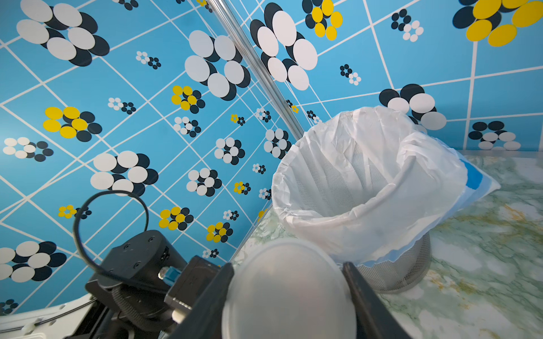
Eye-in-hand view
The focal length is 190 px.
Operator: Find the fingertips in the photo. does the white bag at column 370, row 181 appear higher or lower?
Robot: higher
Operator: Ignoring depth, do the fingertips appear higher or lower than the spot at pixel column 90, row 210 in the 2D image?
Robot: lower
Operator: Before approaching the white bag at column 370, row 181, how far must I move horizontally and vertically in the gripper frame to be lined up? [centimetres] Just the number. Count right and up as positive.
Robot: [+19.8, -13.5]
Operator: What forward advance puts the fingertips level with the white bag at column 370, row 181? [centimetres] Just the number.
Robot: 31.1
